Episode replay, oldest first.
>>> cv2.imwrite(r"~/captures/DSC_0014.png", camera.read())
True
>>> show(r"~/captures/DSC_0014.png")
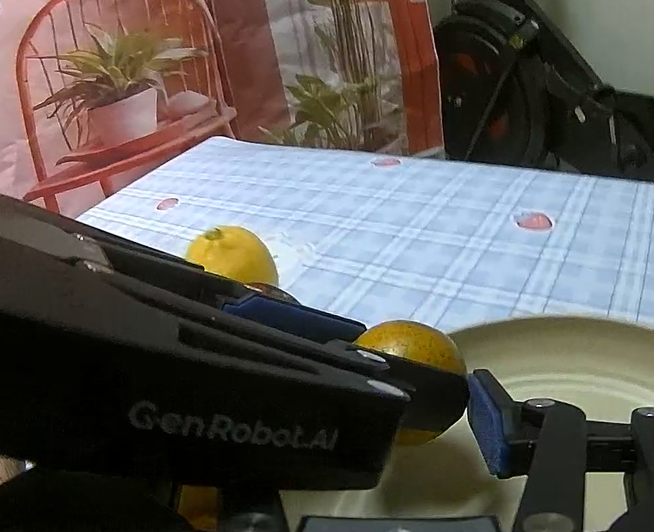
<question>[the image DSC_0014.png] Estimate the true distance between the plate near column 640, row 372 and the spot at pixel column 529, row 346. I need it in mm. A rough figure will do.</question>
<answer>49 mm.</answer>
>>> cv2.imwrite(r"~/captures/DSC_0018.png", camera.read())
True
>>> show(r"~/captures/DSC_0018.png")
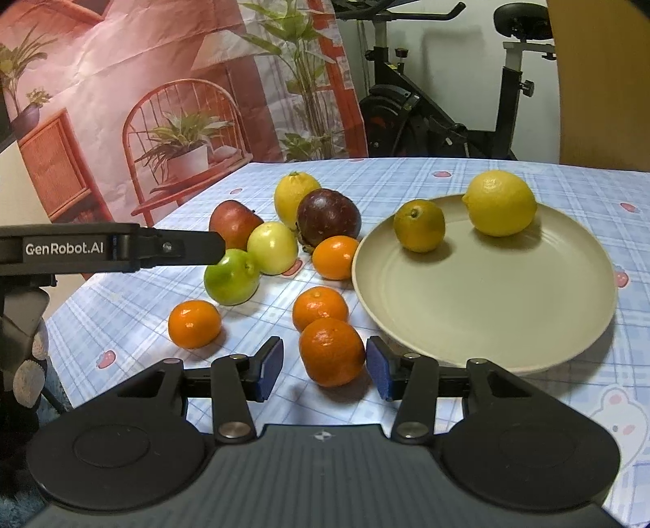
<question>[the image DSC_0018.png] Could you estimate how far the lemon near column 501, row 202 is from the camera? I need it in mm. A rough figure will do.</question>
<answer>198 mm.</answer>
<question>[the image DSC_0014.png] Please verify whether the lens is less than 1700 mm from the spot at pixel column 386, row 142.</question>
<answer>Yep.</answer>
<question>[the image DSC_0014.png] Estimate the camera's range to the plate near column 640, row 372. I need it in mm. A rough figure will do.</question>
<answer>170 mm.</answer>
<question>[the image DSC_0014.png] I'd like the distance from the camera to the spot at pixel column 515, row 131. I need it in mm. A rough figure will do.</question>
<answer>1093 mm.</answer>
